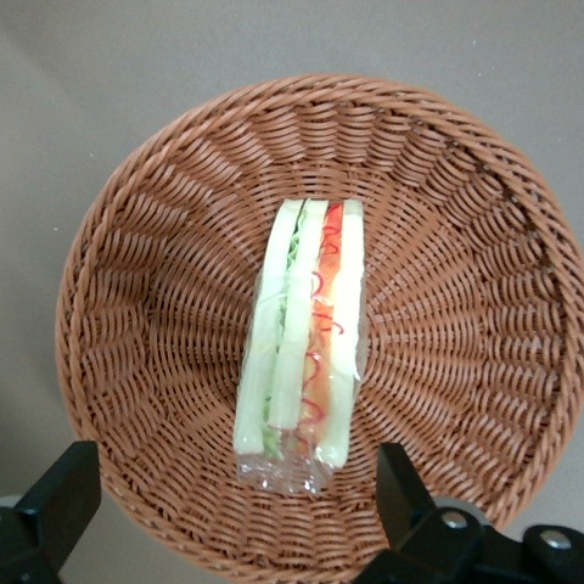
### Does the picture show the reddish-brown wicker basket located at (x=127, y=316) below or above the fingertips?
Above

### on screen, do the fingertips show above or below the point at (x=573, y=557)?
Above

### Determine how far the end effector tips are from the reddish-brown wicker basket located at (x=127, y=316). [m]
Around 0.156 m

